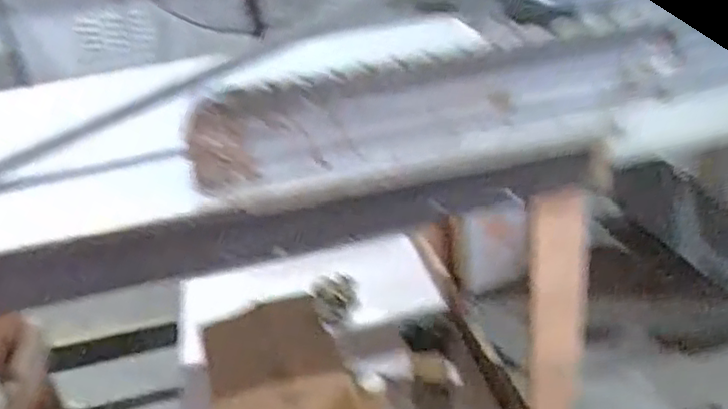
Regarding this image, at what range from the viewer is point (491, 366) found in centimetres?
128.8

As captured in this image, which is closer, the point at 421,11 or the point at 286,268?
the point at 421,11

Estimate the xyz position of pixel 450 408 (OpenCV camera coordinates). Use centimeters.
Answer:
(17.1, 40.3, 133.2)

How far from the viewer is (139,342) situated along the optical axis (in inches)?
70.53

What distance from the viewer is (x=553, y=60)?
85.8 centimetres

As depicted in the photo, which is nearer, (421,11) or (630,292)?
(421,11)

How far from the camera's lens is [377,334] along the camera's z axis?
1.462 meters

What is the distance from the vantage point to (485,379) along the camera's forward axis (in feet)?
4.251

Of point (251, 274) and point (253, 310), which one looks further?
point (251, 274)

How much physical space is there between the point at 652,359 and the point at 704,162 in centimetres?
48.7

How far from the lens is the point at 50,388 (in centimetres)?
170.0

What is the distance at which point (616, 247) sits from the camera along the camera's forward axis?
5.595ft

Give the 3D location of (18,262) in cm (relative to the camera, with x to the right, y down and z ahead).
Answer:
(-43.4, 7.3, 84.8)

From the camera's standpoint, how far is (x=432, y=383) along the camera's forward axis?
1.351 metres

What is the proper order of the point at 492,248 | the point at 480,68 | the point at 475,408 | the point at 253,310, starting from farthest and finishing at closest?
1. the point at 492,248
2. the point at 253,310
3. the point at 475,408
4. the point at 480,68

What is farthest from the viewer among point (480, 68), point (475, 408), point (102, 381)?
point (102, 381)

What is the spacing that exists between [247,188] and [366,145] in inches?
6.57

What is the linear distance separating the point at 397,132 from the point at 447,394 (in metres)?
0.664

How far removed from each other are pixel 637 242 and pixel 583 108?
86.6 cm

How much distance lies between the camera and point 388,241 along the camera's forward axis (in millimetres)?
1627

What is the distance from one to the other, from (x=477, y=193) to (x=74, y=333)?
4.295ft

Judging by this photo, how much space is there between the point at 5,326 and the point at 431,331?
0.927 meters

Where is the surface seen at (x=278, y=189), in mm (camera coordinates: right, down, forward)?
(-113, -19, 890)
